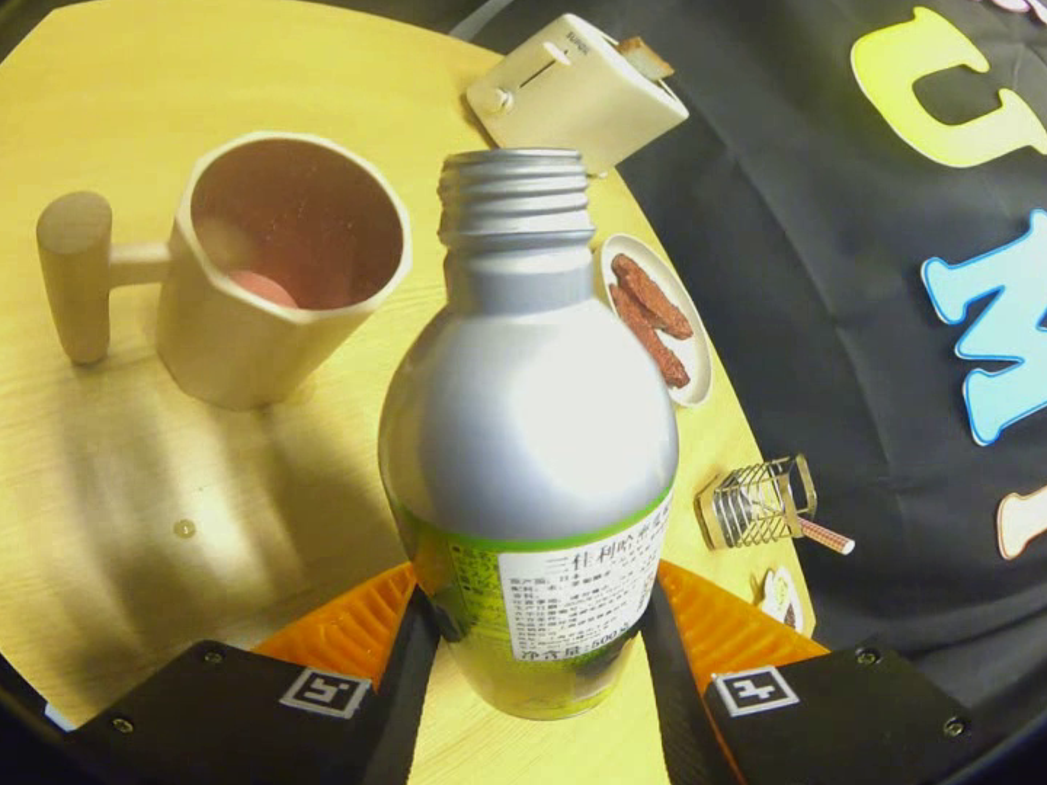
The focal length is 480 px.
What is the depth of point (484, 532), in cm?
7.5
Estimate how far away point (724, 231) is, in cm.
65.4
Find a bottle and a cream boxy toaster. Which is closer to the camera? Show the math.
Bottle: pixel (525, 415), depth ≈ 7.3 cm
Cream boxy toaster: pixel (578, 95), depth ≈ 34.8 cm
Depths: 7.3 < 34.8
Closer to the camera: bottle
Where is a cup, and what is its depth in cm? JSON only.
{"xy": [279, 262], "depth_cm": 20.2}
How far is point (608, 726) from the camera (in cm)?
23.8
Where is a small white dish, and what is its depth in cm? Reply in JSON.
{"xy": [623, 244], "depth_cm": 48.9}
